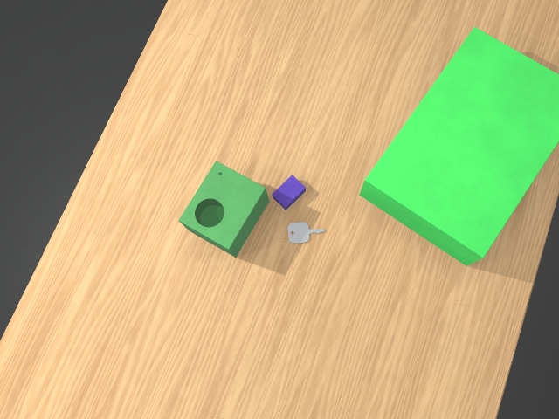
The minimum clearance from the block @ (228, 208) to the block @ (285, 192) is 0.6 centimeters.
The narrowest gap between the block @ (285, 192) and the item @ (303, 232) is 1.8 centimeters.
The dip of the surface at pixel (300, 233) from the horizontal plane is 0 degrees.
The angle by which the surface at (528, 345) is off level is 90 degrees.
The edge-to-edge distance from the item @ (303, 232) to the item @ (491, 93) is 6.3 centimeters.
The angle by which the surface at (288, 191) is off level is 0 degrees.
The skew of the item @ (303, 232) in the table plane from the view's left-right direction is 4 degrees.
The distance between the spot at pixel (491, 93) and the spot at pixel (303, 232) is 27.5 centimeters.
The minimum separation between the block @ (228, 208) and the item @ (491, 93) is 11.3 centimeters.
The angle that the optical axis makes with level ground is 76 degrees.
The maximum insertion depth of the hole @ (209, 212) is 3.0 centimeters.
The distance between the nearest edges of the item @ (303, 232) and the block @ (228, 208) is 3.7 centimeters.
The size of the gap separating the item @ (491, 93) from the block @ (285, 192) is 6.7 centimeters.
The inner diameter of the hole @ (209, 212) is 3.4 centimeters.
